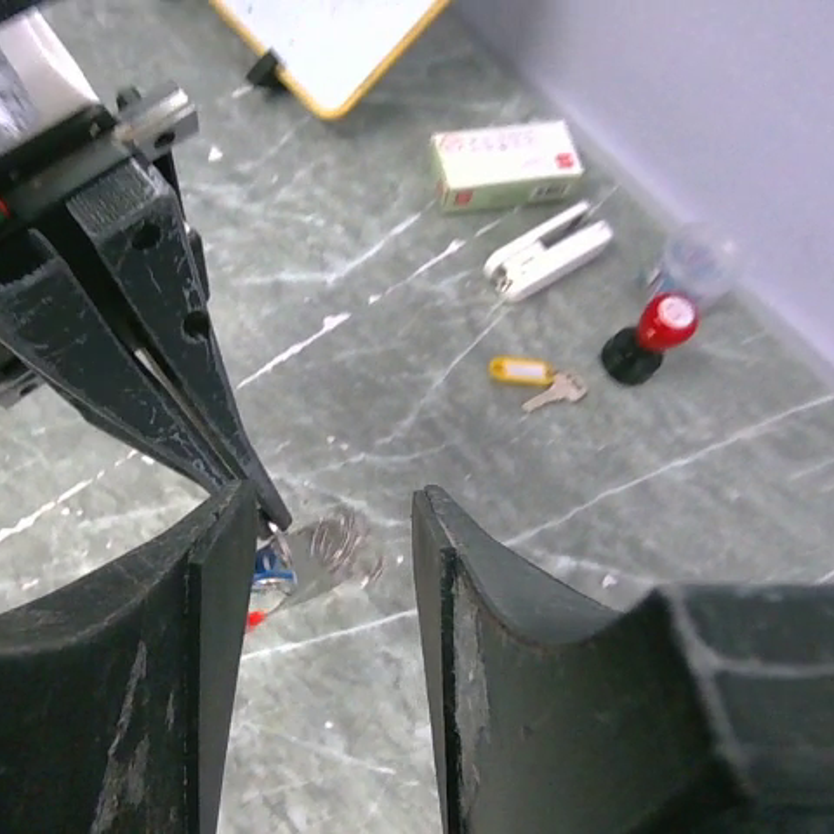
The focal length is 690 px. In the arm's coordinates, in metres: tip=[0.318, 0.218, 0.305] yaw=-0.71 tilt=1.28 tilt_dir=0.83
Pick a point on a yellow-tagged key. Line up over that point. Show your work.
Yellow-tagged key: pixel (508, 369)
Going straight down, the gripper lands at: (307, 623)
Offset right in the picture ~ 0.139 m
Offset up in the picture ~ 0.179 m
Picture right, in the arm's axes = (cos(yaw), sin(yaw)) = (cos(-0.71), sin(-0.71)) = (0.758, -0.652)
Picture up, in the arm's axes = (-sin(yaw), cos(yaw)) = (0.652, 0.758)
Move = offset right * picture right + offset up * picture up = 0.139 * (0.758, -0.652) + 0.179 * (0.652, 0.758) = (0.222, 0.045) m
Target = tip + move = (0.318, 0.218) + (0.222, 0.045) = (0.540, 0.263) m
Distance to move = sqrt(0.222**2 + 0.045**2) = 0.227 m
Lined up to begin with (within 0.02 m)? 0.227 >= 0.02, so no
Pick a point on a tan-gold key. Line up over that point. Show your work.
Tan-gold key: pixel (569, 390)
Going straight down, the gripper lands at: (307, 623)
Offset right in the picture ~ 0.186 m
Offset up in the picture ~ 0.167 m
Picture right, in the arm's axes = (cos(yaw), sin(yaw)) = (cos(-0.71), sin(-0.71)) = (0.758, -0.652)
Picture up, in the arm's axes = (-sin(yaw), cos(yaw)) = (0.652, 0.758)
Move = offset right * picture right + offset up * picture up = 0.186 * (0.758, -0.652) + 0.167 * (0.652, 0.758) = (0.250, 0.005) m
Target = tip + move = (0.318, 0.218) + (0.250, 0.005) = (0.568, 0.223) m
Distance to move = sqrt(0.250**2 + 0.005**2) = 0.250 m
Lined up to begin with (within 0.02 m)? 0.250 >= 0.02, so no
